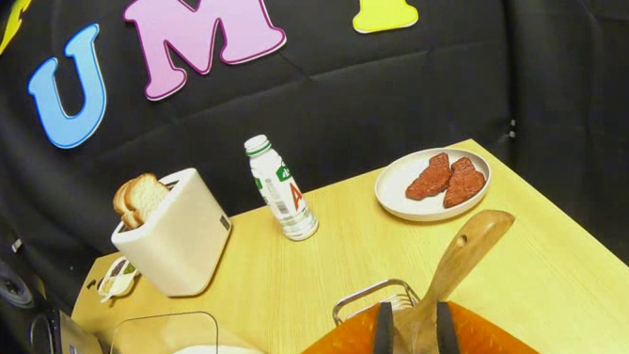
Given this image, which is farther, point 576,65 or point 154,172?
point 154,172

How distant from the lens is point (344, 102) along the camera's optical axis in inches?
27.74

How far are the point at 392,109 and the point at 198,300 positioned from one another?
25.60 inches

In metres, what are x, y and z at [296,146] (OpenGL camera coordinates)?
(-0.046, 0.084, -0.744)

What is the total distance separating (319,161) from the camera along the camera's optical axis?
2.518 feet

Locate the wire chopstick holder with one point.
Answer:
(372, 295)

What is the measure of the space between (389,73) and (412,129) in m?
0.180

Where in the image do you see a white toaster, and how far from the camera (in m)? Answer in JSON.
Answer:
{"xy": [173, 244], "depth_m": 0.455}

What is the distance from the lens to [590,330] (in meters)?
0.167

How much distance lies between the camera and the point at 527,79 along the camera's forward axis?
0.639 m

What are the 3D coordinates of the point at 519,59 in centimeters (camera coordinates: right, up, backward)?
(54.3, 38.1, -63.4)

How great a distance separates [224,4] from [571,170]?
1040mm

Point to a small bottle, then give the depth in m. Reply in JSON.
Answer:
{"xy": [281, 187], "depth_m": 0.486}

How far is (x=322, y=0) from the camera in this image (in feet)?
1.926

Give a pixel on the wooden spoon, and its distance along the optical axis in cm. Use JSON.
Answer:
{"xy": [468, 253], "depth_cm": 14.3}

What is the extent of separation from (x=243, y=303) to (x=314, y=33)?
24.66 inches

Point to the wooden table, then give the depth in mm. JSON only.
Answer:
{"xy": [587, 314], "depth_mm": 184}

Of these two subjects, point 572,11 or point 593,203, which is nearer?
point 572,11

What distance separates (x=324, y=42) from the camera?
25.03 inches

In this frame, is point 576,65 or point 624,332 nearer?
point 624,332

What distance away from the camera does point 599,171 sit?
0.525m

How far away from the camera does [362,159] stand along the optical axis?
0.778m
